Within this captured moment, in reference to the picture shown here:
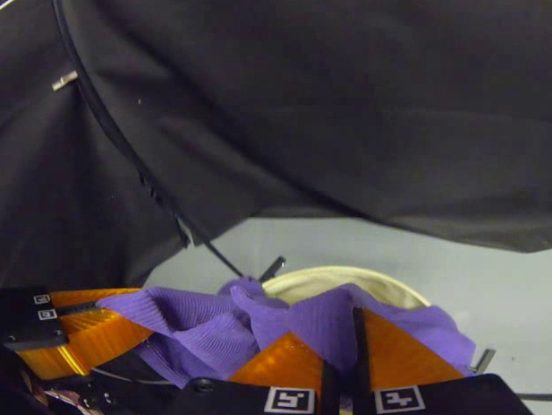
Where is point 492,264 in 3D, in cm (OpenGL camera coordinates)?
(68.5, -23.5, -72.0)

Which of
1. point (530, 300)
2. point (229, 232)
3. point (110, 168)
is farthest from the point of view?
point (229, 232)

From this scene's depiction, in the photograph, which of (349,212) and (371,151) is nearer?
(371,151)

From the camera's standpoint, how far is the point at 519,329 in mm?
551

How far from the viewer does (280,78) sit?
634 mm

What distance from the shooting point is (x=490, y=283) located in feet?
2.250

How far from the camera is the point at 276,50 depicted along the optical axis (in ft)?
1.889

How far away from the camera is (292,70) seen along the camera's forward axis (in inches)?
23.90

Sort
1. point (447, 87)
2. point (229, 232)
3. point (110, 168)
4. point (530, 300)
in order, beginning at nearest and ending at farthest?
1. point (447, 87)
2. point (530, 300)
3. point (110, 168)
4. point (229, 232)

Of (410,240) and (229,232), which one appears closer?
(410,240)

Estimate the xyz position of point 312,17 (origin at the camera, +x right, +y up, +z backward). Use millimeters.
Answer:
(52, 449, -477)

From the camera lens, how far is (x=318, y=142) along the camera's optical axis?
75.2 centimetres

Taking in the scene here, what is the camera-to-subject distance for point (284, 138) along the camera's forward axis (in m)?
0.777

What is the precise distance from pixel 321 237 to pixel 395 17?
82.4 cm

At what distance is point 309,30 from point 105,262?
3.718 feet

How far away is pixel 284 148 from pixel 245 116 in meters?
0.152

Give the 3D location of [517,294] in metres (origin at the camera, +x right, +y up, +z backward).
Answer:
(0.725, -0.341, -0.623)

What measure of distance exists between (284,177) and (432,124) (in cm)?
51.0

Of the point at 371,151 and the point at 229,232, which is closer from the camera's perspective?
the point at 371,151

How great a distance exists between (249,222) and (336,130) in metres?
0.632

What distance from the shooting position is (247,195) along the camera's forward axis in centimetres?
105.7

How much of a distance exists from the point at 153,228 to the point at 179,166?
0.378 m

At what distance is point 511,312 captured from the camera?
0.598 meters
